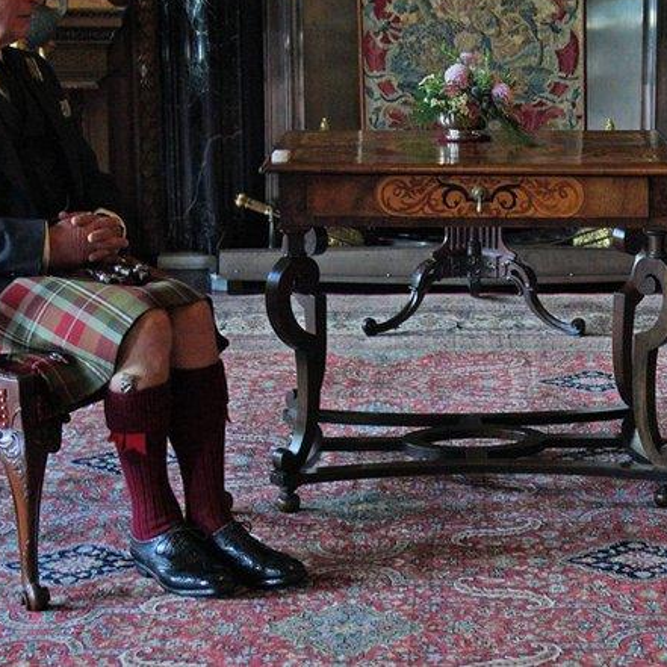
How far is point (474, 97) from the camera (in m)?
3.75
